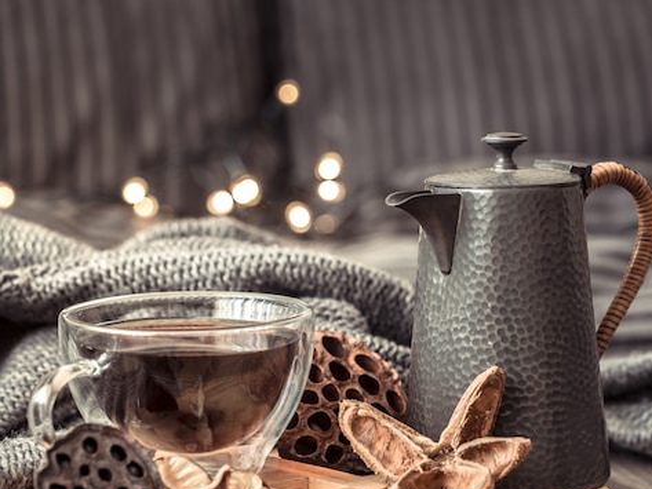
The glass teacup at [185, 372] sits 868 mm from the camera.
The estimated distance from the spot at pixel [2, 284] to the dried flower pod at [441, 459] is 274 mm.
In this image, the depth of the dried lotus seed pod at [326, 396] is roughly 961 mm.
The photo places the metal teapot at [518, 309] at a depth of 904 mm.
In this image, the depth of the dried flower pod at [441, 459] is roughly 890 mm.
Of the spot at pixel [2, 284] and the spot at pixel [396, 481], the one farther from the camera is the spot at pixel [2, 284].
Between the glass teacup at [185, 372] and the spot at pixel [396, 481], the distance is 109 mm.
